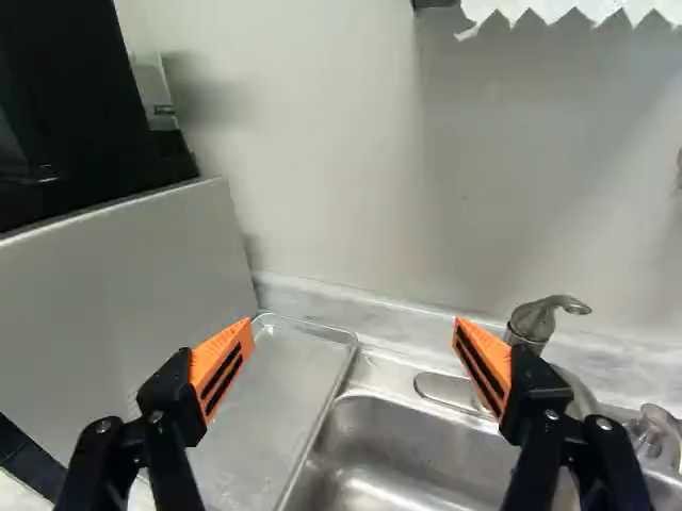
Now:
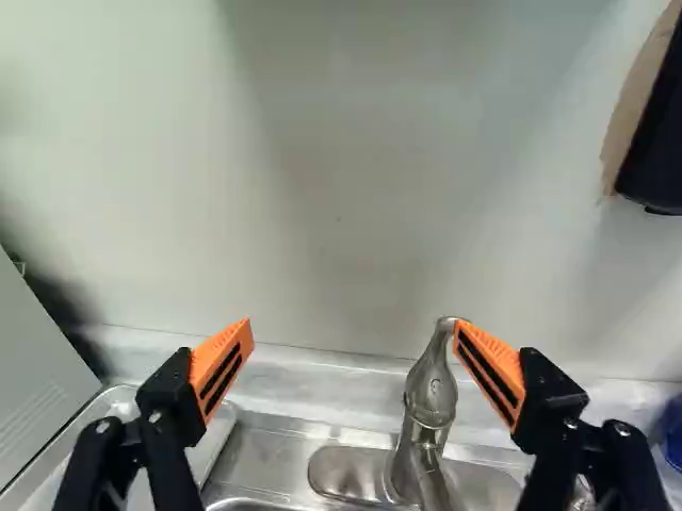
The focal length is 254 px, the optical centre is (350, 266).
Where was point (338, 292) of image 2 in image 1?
[452, 253]
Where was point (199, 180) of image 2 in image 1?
[372, 166]
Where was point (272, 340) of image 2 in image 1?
[388, 290]
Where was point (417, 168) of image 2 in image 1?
[536, 163]
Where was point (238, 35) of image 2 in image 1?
[428, 75]
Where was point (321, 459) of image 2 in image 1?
[424, 379]
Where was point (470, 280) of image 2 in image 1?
[564, 250]
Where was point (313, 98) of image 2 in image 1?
[470, 114]
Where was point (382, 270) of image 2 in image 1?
[492, 238]
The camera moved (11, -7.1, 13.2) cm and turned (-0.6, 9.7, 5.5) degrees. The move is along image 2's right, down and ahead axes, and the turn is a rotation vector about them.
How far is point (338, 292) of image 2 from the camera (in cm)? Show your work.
Same point in image 1: (452, 253)
Lens distortion: small
Without the rotation = (452, 253) rotated by (0.6, -9.7, -5.5) degrees = (403, 244)
Parallax in x = 403 − 338 = 65 px
Pixels from centre = 403 − 350 = 53 px
Depth = (focal length × move right − pixels from centre × move ahead) / parallax = (254 × 11 − 53 × 13.2) / 65 = (2794 − 699.6) / 65 = 2094.4 / 65 = 32.2 cm
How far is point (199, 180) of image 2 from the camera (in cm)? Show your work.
Same point in image 1: (372, 166)
Lens distortion: small
Without the rotation = (372, 166) rotated by (0.6, -9.7, -5.5) degrees = (319, 163)
Parallax in x = 319 − 199 = 120 px
Pixels from centre = 319 − 350 = -31 px
Depth = (focal length × move right − pixels from centre × move ahead) / parallax = (254 × 11 − (-31) × 13.2) / 120 = (2794 − (-409.2)) / 120 = 3203.2 / 120 = 26.7 cm
